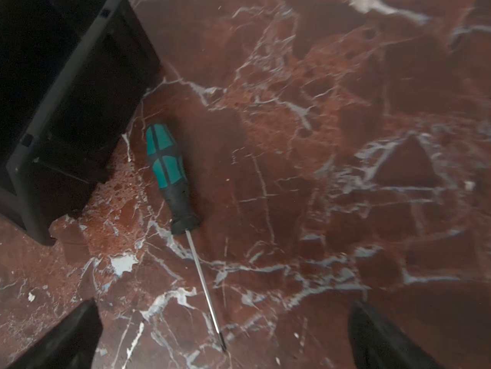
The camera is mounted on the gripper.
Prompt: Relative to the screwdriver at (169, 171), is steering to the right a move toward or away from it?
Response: away from

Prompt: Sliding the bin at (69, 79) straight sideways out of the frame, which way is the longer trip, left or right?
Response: right

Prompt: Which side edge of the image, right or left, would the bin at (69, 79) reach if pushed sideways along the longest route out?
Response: right

